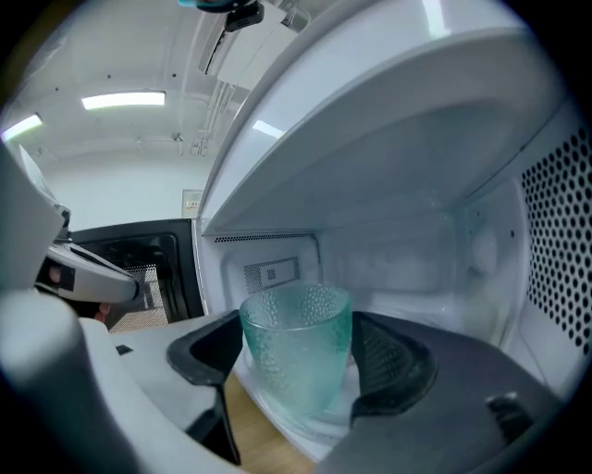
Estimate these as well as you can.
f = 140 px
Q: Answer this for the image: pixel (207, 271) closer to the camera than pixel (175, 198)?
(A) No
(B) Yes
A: B
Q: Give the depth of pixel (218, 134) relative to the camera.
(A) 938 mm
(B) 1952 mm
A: B
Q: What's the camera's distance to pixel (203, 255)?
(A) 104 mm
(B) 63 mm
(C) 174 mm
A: C
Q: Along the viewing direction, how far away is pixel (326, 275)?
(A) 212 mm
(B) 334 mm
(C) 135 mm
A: B
